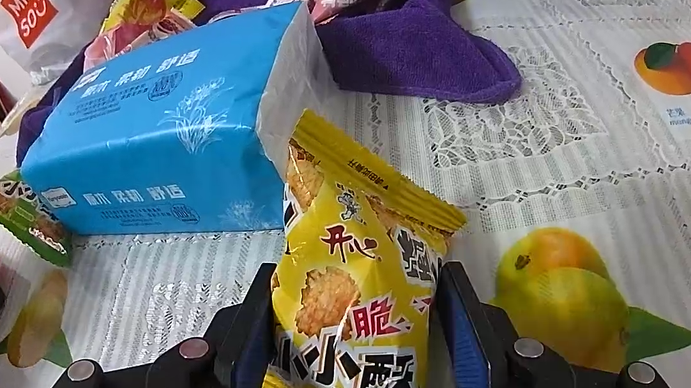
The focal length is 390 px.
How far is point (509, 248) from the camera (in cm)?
12.6
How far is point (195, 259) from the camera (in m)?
0.156
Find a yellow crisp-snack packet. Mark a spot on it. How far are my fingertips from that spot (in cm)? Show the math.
Where the fingertips would meet: pixel (365, 281), depth ≈ 12.9 cm
Yellow crisp-snack packet: pixel (366, 235), depth ≈ 9.4 cm
Forward = object depth − fingertip depth = 9.4 − 12.9 = -3.5 cm
Right of the fingertips ≈ 0.0 cm
Down from the fingertips ≈ -2.2 cm
Total distance = √(forward² + right² + down²) = √((-3.5)² + 0.0² + (-2.2)²) = 4.1 cm
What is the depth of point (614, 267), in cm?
11.0
